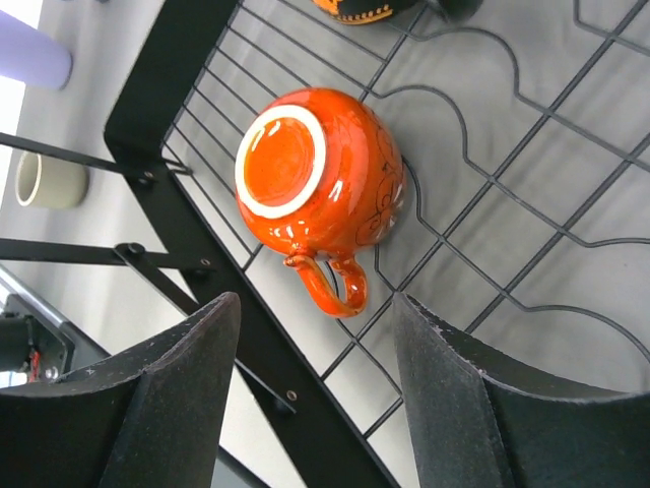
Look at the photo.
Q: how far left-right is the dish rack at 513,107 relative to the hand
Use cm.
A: 9.8 centimetres to the right or so.
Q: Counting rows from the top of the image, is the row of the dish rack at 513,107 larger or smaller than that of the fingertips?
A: The row number is smaller for the dish rack at 513,107.
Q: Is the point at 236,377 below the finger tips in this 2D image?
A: Yes.
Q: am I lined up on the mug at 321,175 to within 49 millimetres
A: Yes.
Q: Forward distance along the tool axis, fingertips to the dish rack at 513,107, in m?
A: Roughly 0.099 metres.
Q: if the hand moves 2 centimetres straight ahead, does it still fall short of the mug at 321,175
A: Yes.
